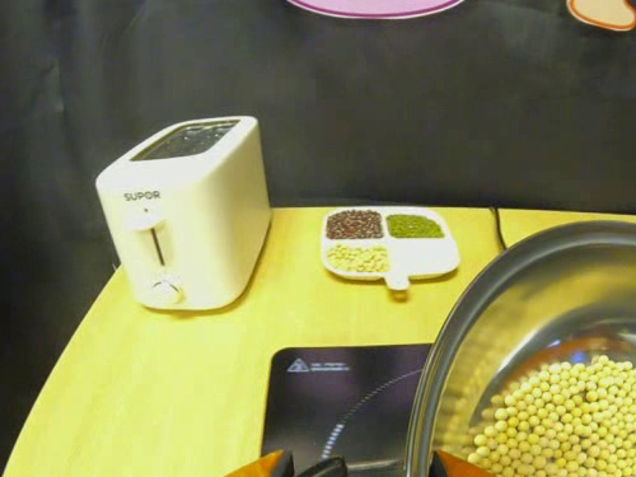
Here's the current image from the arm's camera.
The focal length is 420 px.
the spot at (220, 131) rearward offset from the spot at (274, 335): 7.4 centimeters
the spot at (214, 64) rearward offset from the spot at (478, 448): 34.4 centimeters
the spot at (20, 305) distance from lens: 45.6 centimeters
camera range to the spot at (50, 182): 49.5 centimeters
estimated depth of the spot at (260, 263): 47.2 centimeters
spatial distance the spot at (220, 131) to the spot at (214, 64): 15.2 centimeters
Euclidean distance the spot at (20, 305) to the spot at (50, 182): 20.1 centimeters
